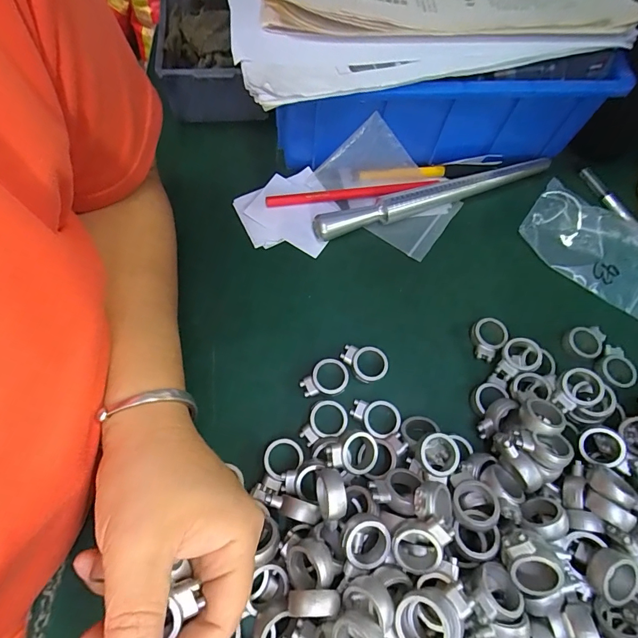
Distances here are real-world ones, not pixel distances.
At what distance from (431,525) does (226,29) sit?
1.321ft

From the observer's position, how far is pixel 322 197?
0.339m

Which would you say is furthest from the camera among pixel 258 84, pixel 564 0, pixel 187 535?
pixel 564 0

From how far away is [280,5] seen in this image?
282 millimetres

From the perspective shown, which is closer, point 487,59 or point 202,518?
point 202,518

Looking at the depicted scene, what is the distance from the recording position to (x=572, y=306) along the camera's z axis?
12.44 inches

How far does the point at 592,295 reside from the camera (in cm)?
32.3

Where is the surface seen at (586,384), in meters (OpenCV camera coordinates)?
(0.187, 0.046, 0.271)

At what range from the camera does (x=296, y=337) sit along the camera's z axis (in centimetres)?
29.6

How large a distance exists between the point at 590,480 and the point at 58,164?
32.0 centimetres

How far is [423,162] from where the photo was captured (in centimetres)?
36.1

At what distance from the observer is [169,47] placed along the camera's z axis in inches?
13.91

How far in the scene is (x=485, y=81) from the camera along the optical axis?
0.967 ft

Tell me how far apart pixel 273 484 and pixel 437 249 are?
0.227 m

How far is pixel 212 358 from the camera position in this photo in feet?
0.923

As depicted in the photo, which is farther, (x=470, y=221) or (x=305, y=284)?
(x=470, y=221)

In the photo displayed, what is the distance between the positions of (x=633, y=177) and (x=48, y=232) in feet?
1.620

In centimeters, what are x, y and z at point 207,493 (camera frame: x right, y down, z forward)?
(-4.9, 7.7, 17.1)

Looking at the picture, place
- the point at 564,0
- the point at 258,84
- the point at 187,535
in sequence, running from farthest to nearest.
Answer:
1. the point at 564,0
2. the point at 258,84
3. the point at 187,535

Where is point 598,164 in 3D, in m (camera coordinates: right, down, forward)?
(0.271, -0.149, 0.376)

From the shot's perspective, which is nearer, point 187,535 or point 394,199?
point 187,535

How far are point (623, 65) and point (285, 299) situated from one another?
1.035 feet

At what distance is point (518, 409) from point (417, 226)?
0.175m
